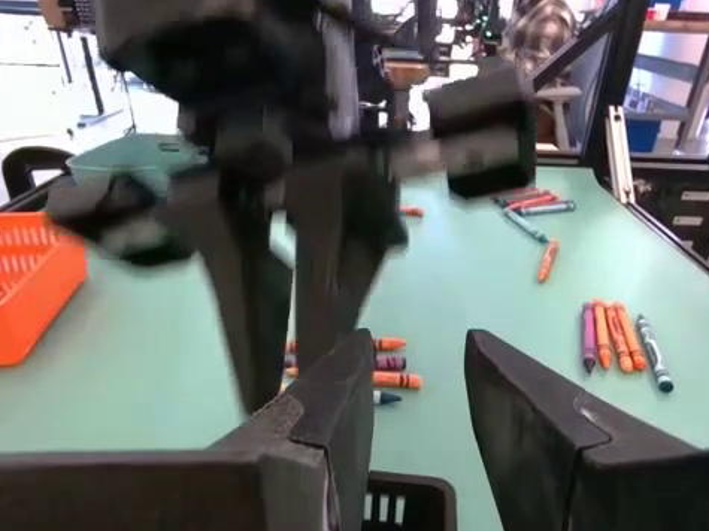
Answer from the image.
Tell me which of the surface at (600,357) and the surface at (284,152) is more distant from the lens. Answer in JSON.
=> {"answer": "surface at (600,357)"}
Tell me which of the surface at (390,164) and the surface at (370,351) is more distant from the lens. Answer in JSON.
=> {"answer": "surface at (390,164)"}
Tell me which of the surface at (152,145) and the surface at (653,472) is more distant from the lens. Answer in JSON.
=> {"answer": "surface at (152,145)"}
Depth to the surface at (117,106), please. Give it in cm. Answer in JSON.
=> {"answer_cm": 377.0}
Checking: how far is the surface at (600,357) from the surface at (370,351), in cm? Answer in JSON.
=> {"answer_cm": 33.0}
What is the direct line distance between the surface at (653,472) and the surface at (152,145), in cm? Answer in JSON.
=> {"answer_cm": 72.0}
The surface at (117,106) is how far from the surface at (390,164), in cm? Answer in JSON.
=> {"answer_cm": 420.7}
